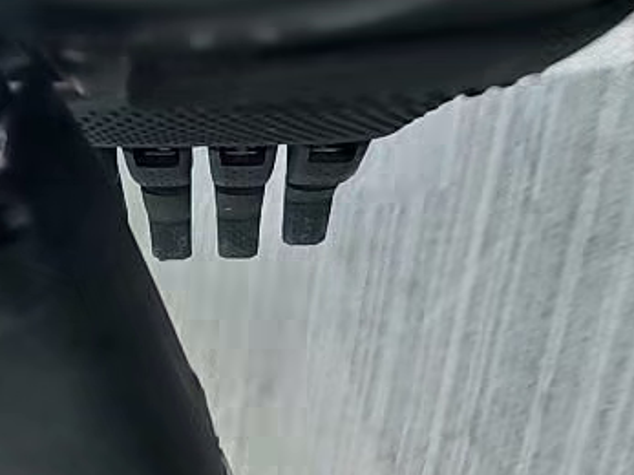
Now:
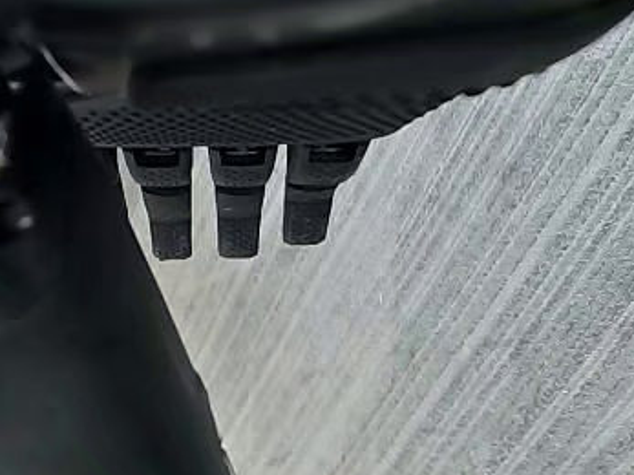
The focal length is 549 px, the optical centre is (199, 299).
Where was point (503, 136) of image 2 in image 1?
[394, 261]
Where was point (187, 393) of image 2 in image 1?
on the gripper
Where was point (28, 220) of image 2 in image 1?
on the gripper
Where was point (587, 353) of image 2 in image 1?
[522, 429]
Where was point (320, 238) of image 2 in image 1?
on the gripper
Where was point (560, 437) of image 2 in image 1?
out of view
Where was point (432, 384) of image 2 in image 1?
out of view
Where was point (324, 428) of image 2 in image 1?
out of view
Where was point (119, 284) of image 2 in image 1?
on the gripper
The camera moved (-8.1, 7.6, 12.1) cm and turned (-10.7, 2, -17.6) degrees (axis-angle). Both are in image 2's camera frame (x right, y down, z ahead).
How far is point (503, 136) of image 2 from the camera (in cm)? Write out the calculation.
Match in image 1: (394, 261)
Lens distortion: small
Corrected for the turn = (394, 261) rotated by (10.7, -2, 17.6) degrees = (395, 218)
Disparity in x = 395 - 503 = -108 px
Pixels from centre = 395 - 199 = 196 px
Depth = (focal length · move right - pixels from centre · move ahead) / disparity = (549 · (-8.1) - 196 · 12.1) / (-108) = (-4446.9 - 2371.6) / (-108) = -6818.5 / (-108) = 63.1 cm
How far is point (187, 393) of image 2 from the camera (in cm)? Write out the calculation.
Match in image 1: it moves with the camera, so can't triangulate
Depth ≈ 6.3 cm
